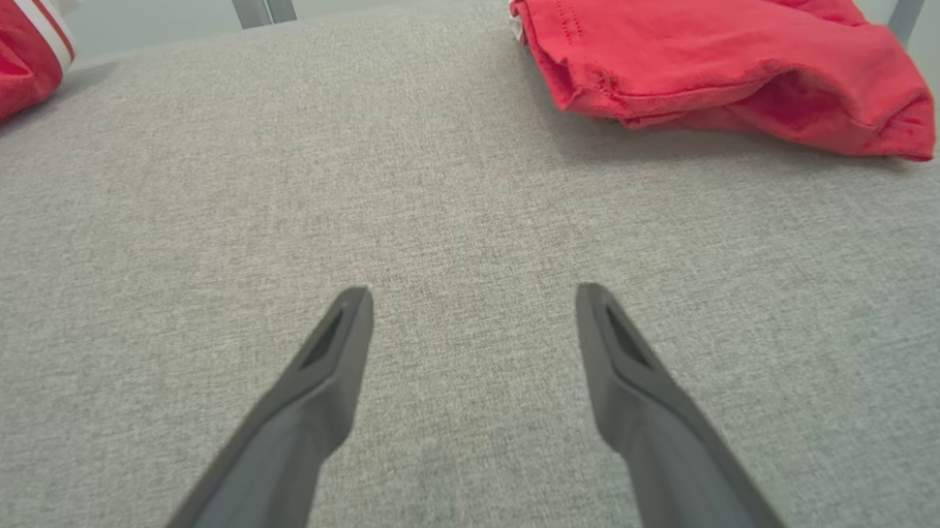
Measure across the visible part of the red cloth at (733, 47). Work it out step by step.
True size ≈ 16.1 cm
Opposite edges: (522, 21), (917, 71)
Apparent size = √((917 − 522)² + (71 − 21)²) = 398 px
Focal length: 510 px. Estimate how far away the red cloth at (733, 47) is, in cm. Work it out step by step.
Distance = focal length × true size ÷ apparent size = 510 × 16.1 ÷ 398 = 20.6 cm
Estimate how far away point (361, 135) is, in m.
0.24
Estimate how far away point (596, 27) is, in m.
0.21
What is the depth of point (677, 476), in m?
0.07
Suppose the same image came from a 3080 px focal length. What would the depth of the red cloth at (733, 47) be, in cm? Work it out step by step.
Distance = focal length × true size ÷ apparent size = 3080 × 16.1 ÷ 398 = 124.6 cm
